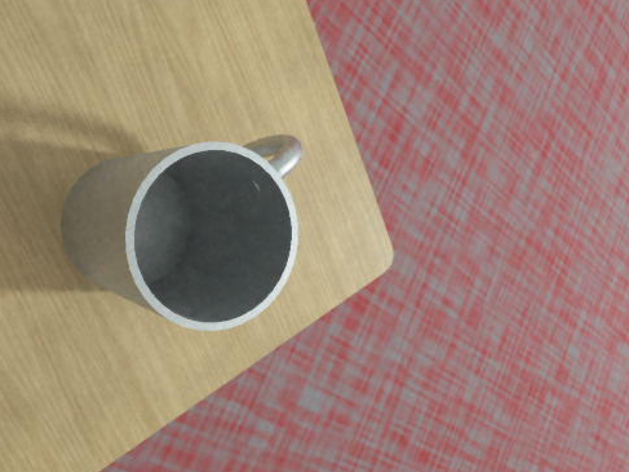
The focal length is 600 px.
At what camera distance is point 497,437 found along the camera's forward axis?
1.606ft

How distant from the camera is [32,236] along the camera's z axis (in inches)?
11.08

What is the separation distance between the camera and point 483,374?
47.5cm

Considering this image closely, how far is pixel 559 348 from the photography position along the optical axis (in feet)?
1.74

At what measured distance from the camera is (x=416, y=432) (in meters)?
0.44

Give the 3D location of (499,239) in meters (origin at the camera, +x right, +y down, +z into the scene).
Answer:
(0.146, 0.003, 0.477)

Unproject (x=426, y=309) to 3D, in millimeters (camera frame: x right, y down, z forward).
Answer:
(81, 53, 436)

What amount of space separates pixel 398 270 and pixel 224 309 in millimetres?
201

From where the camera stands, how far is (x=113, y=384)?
30.8 centimetres

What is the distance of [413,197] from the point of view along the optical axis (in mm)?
422

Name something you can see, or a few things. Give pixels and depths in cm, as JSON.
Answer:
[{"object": "mug", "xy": [189, 229], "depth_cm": 32.3}]

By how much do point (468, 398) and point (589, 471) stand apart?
0.19 m

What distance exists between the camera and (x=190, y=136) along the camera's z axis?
1.063ft
